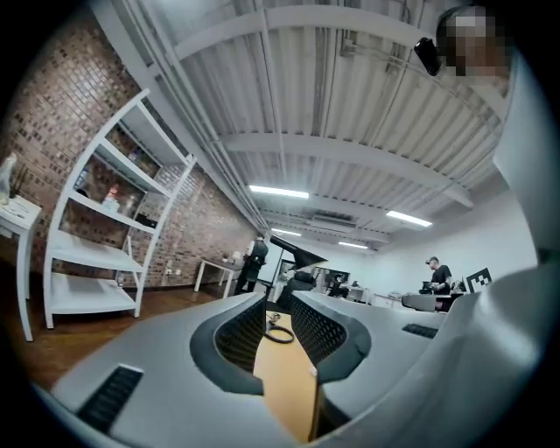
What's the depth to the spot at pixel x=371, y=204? Roughly 302.8 cm.
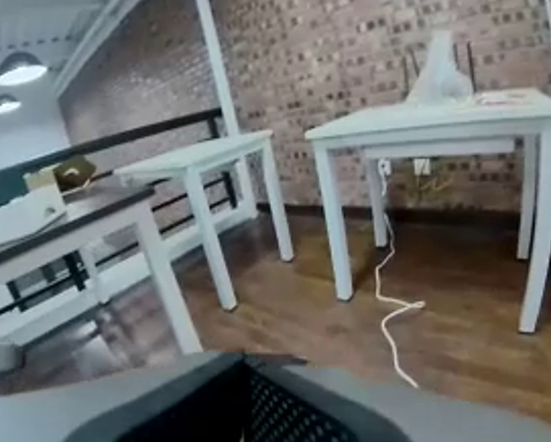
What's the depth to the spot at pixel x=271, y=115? Roughly 222.5 cm.
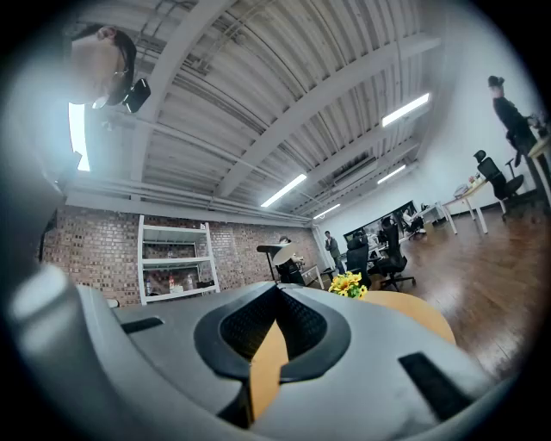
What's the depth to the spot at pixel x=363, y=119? Roughly 197.9 cm.
